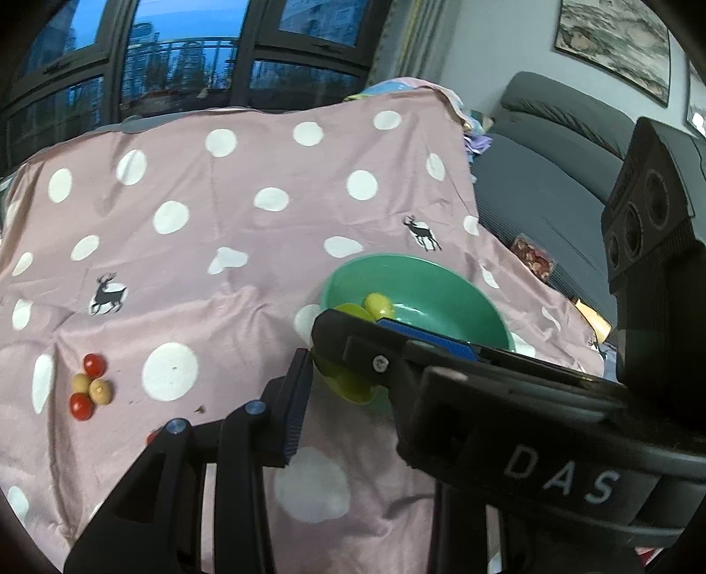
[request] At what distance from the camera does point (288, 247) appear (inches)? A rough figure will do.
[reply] About 17 in
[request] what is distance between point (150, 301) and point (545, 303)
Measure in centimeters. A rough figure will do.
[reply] About 75 cm
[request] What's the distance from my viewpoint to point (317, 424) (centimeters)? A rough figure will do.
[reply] About 22 cm
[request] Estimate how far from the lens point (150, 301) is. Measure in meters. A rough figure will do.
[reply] About 0.27 m
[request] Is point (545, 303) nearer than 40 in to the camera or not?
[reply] Yes
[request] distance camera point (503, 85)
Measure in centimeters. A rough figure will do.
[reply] About 84 cm
